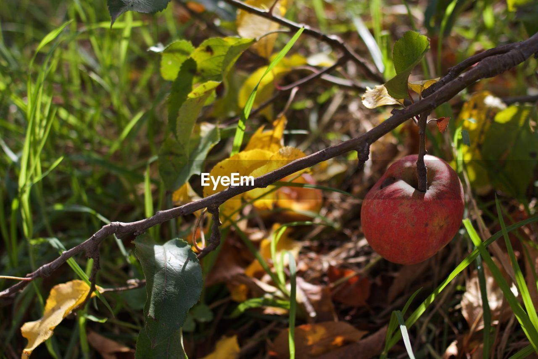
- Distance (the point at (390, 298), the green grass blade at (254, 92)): 199 millimetres
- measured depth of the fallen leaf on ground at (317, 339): 543 millimetres
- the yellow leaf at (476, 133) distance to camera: 579 millimetres
